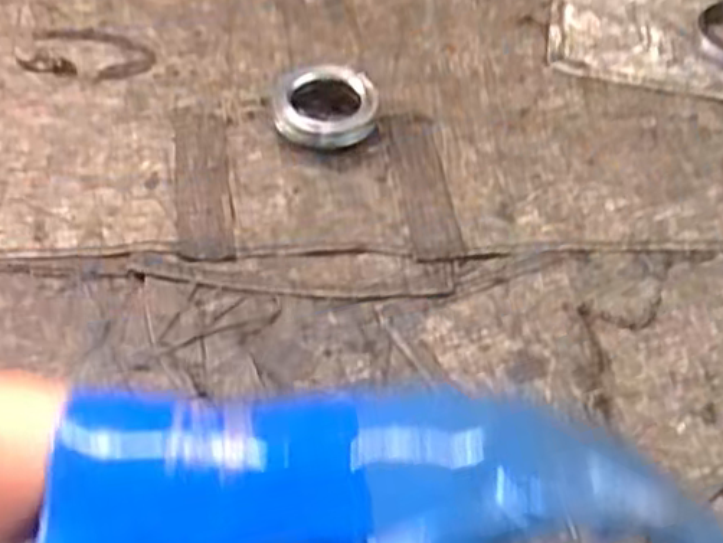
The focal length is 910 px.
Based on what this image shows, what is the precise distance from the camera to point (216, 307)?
43.73 inches

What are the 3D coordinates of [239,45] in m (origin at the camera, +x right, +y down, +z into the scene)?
(-0.189, -0.346, 1.423)

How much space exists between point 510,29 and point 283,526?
1.341 metres

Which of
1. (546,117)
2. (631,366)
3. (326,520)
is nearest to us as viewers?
(326,520)

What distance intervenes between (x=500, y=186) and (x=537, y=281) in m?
0.178

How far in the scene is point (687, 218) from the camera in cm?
128.8

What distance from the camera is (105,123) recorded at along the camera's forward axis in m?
1.296

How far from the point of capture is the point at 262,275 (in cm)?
114.9

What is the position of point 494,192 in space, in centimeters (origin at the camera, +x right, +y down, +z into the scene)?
(18.2, -10.7, 127.5)

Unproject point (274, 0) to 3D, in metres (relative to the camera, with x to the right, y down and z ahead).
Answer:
(-0.144, -0.440, 1.516)

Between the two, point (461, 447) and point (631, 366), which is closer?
point (461, 447)

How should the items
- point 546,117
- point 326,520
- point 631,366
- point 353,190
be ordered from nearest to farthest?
point 326,520 → point 631,366 → point 353,190 → point 546,117

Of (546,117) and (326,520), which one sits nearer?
(326,520)

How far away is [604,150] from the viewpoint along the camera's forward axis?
1360mm

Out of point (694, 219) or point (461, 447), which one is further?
point (694, 219)

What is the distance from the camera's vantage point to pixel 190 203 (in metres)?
1.199

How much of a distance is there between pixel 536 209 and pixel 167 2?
684mm

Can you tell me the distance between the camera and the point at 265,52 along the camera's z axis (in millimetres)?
1437

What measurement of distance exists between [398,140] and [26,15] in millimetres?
648

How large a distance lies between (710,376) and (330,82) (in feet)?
2.130

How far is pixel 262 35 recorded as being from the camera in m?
1.447

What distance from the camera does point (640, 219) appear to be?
4.165 ft

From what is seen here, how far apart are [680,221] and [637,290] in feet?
0.535
